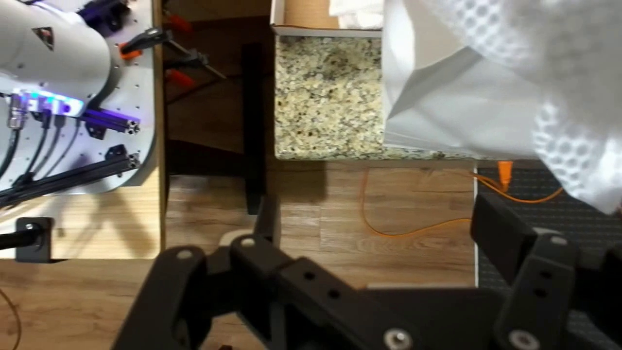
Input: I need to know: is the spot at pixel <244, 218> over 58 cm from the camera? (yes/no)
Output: yes
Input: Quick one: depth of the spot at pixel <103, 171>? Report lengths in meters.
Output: 0.634 m
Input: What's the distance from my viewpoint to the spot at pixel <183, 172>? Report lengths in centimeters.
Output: 80.2 cm
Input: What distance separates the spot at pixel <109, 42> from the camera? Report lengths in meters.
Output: 0.643 m
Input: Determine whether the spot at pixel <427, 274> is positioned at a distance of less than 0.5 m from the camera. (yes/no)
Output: no
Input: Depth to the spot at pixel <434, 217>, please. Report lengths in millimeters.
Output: 1249 mm
